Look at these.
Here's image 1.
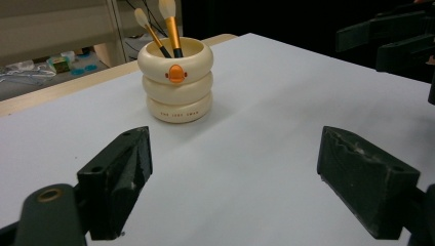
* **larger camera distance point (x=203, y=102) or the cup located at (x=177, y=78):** Point (x=203, y=102)
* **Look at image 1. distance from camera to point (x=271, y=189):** 10 in
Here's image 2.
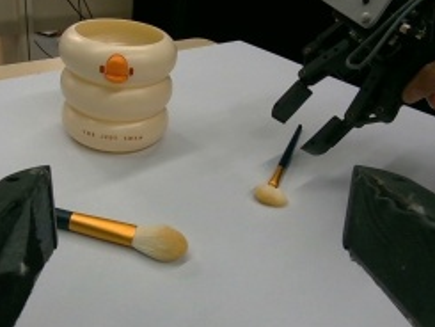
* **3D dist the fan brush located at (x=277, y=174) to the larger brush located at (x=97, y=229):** 7 in
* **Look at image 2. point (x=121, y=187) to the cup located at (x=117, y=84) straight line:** 3 in
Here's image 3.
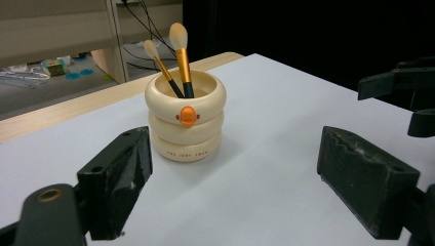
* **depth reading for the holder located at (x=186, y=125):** 10 in
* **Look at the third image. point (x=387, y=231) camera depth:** 3 in
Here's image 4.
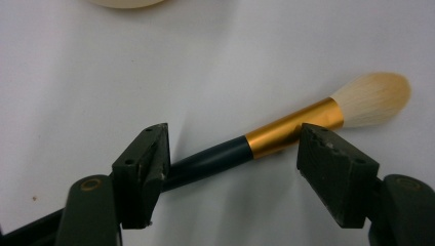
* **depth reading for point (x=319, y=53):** 5 in
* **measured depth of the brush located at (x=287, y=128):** 4 in
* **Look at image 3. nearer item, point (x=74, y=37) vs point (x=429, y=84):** Point (x=429, y=84)
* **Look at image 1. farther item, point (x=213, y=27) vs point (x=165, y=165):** Point (x=213, y=27)
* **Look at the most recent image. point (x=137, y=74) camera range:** 5 in
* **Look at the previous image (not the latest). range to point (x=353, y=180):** 3 in
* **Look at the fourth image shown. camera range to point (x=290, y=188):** 4 in
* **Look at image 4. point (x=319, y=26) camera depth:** 5 in
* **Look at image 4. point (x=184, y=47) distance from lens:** 5 in
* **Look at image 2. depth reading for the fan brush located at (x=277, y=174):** 14 in
